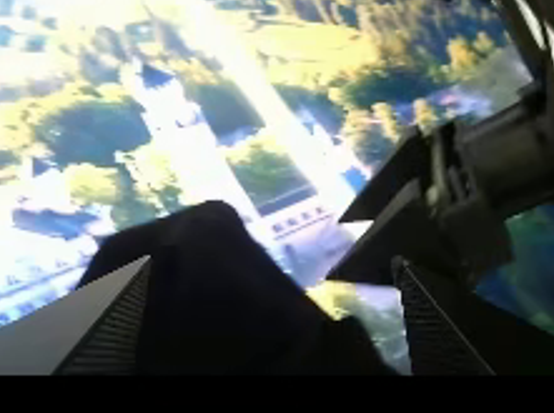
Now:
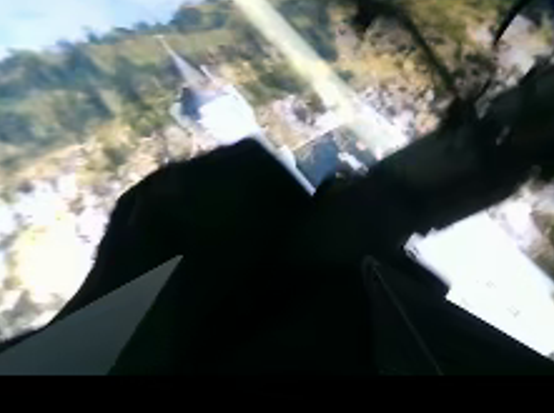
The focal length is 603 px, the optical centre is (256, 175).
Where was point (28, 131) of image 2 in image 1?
out of view
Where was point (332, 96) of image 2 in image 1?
[270, 106]
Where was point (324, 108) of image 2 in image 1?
[261, 119]
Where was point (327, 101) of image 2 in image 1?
[264, 111]
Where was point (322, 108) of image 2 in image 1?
[258, 118]
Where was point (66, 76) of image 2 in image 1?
out of view
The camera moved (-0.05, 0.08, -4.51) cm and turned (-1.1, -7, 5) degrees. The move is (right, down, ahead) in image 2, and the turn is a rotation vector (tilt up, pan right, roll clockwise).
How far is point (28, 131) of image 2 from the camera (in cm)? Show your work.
In image 1: out of view, so can't triangulate
Depth by eye ≈ 48.3 cm
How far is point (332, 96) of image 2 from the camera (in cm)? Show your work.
In image 1: (270, 106)
Lens distortion: small
Corrected for the turn = (270, 106) rotated by (1.1, 7, -5) degrees = (338, 89)
Parallax in y = 89 - 96 = -7 px, too small to triangulate
Depth by eye ≈ 56.7 cm
